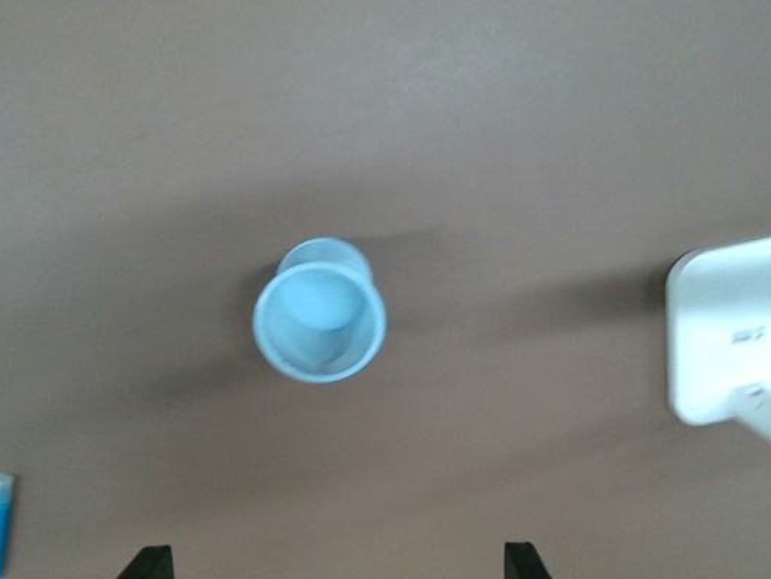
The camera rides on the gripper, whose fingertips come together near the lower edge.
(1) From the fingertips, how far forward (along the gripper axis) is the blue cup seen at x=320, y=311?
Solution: 32.2 centimeters.
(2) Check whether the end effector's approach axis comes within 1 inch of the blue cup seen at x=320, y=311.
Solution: No.
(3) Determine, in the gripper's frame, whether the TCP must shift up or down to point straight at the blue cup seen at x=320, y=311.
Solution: Up.
